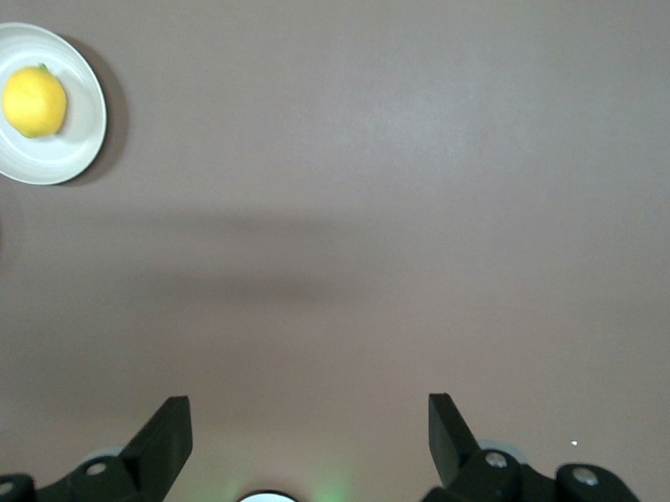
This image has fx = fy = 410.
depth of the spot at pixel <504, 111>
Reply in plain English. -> Measured from the camera, the spot at pixel <504, 111> is 0.529 m away.
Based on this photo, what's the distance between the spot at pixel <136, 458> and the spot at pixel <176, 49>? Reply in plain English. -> Taking depth into account, the spot at pixel <136, 458> and the spot at pixel <176, 49> are 0.549 m apart.
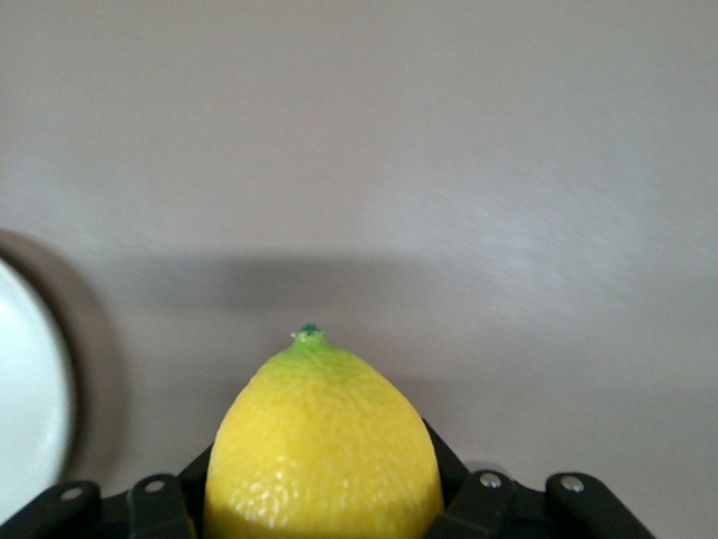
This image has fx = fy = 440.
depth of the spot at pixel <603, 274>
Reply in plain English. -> Measured from the camera, the spot at pixel <603, 274> is 0.220 m away.
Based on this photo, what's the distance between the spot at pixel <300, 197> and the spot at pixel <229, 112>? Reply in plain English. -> Taking depth into account, the spot at pixel <300, 197> and the spot at pixel <229, 112> are 0.061 m apart.
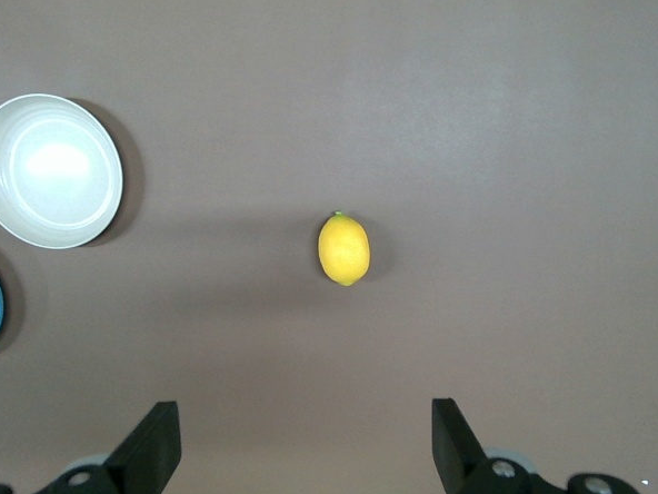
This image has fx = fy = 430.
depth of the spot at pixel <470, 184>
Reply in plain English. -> Measured from the camera, the spot at pixel <470, 184> is 0.547 m away.
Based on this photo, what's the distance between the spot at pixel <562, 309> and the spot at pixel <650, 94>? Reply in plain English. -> Taking depth into account, the spot at pixel <562, 309> and the spot at pixel <650, 94> are 0.285 m apart.
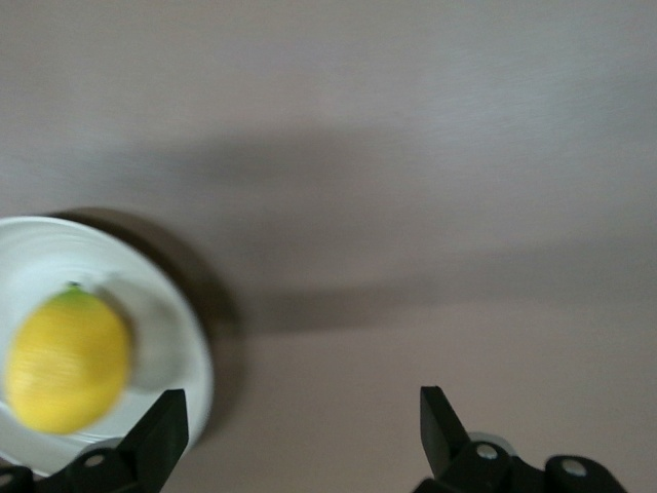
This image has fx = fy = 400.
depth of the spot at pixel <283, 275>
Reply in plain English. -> Measured from the camera, the spot at pixel <283, 275> is 0.263 m away.
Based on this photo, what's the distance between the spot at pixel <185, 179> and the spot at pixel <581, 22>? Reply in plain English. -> Taking depth into account, the spot at pixel <185, 179> and the spot at pixel <581, 22> are 0.241 m apart.
